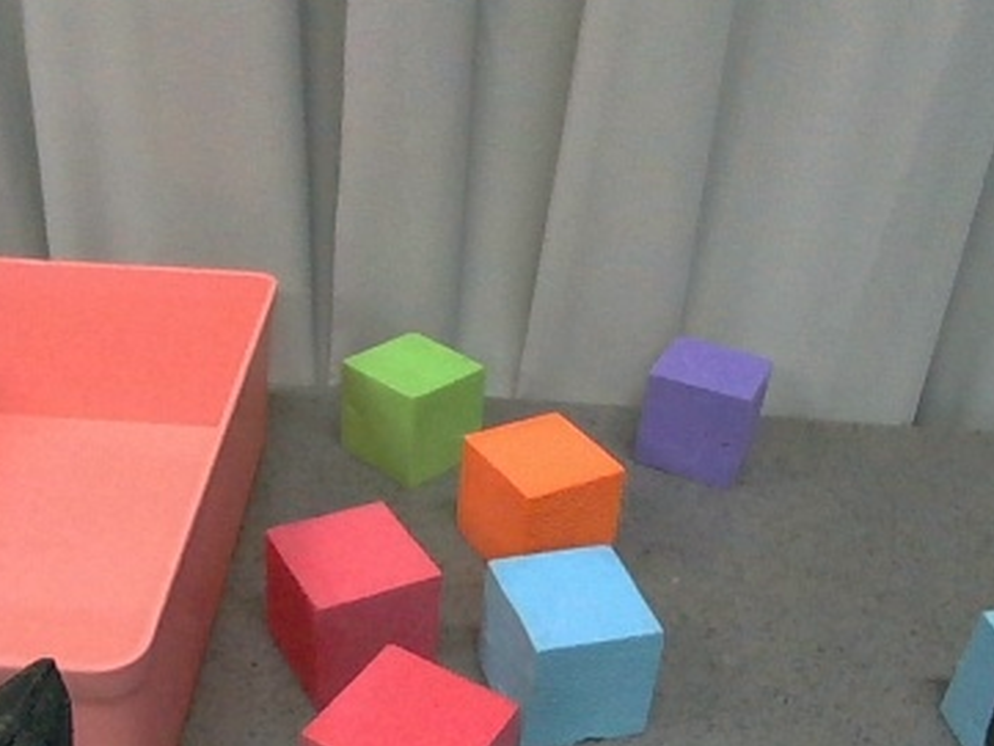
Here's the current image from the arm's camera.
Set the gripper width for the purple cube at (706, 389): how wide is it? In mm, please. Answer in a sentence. The width of the purple cube at (706, 389) is 65 millimeters.
